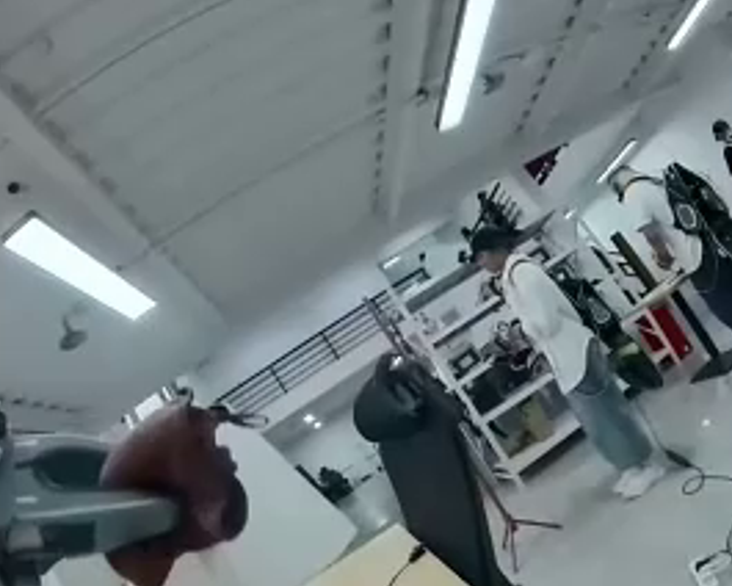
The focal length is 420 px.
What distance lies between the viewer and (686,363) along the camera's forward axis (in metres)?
3.315

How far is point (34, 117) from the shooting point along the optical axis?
1.614 metres

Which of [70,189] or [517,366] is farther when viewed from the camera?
[517,366]

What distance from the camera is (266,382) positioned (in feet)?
14.060

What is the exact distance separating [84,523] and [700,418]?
10.015 ft

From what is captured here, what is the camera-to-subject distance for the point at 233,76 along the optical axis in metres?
2.244

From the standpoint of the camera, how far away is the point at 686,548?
119.2 centimetres

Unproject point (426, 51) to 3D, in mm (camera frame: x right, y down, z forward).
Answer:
(408, -1631, 2778)

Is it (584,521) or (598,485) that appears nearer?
(584,521)

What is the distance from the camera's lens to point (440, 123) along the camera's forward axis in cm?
314.0

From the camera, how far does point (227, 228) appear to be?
10.788 feet

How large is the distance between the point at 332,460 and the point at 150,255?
2666 millimetres

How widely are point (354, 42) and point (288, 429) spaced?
11.281ft

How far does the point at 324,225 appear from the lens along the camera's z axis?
4213 mm

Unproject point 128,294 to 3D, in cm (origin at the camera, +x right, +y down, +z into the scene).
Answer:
(-148.6, -5.3, 244.5)

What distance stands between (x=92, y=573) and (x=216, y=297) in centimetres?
270.2

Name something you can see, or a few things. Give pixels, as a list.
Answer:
- lamp shade (252, 534)

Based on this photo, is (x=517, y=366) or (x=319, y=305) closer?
(x=517, y=366)
